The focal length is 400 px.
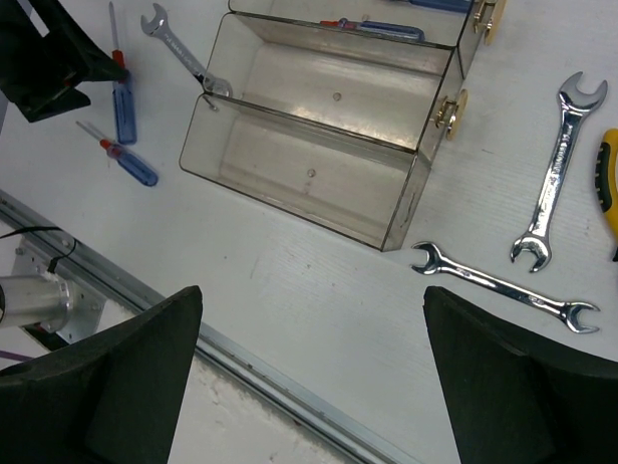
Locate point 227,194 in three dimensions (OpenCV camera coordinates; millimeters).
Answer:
(-90, -41, 438)

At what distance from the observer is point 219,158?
44.4cm

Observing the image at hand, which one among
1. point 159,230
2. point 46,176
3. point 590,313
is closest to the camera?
point 590,313

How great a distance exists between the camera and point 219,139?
444 millimetres

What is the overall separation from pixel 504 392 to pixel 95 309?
53.8cm

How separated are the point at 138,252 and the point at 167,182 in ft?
0.317

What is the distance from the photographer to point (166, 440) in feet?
0.374

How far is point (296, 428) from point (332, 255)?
17.5 cm

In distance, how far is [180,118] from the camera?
0.472 meters

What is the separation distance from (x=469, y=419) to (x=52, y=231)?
62.3 cm

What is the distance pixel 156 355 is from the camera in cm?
10.8

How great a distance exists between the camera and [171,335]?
0.119 m

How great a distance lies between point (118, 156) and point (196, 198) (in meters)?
0.129

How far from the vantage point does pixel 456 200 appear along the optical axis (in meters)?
0.334

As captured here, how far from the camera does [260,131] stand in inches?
16.59

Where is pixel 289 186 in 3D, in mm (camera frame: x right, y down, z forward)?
(-20, -46, 404)

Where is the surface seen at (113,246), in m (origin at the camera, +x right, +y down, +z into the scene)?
(-0.253, 0.019, 0.514)

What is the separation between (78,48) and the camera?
1.300ft

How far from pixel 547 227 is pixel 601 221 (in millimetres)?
36

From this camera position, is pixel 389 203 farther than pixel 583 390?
Yes

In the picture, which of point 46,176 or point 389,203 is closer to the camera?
point 389,203

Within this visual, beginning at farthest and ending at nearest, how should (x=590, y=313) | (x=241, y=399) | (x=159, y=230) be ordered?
(x=159, y=230) > (x=241, y=399) > (x=590, y=313)

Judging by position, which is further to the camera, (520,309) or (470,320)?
(520,309)
